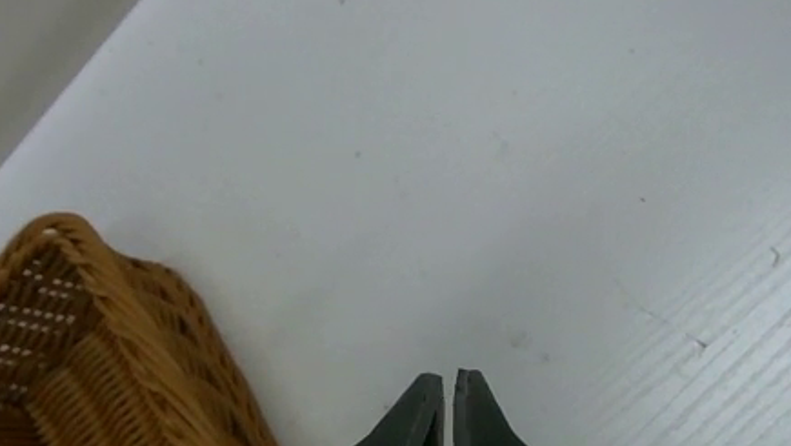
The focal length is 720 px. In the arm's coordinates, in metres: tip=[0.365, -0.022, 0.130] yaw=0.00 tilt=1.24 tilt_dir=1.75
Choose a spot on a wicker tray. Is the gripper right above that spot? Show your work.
Wicker tray: at (80, 388)
Spot straight below the gripper: (614, 443)
Error right in the picture ≈ -0.267 m
Error up in the picture ≈ 0.042 m
Picture right, in the arm's axes = (cos(yaw), sin(yaw)) = (cos(0.00), sin(0.00)) = (1.000, 0.000)
Picture up, in the arm's axes = (-sin(yaw), cos(yaw)) = (0.000, 1.000)
Move = error right × picture right + error up × picture up = -0.267 × (1.000, 0.000) + 0.042 × (0.000, 1.000) = (-0.267, 0.042) m
Goal = tip + move = (0.365, -0.022) + (-0.267, 0.042) = (0.098, 0.020) m
Distance to move = √((-0.267)² + 0.042²) = 0.270 m
Lined up (within 0.02 m)? 0.270 ≥ 0.02, so no
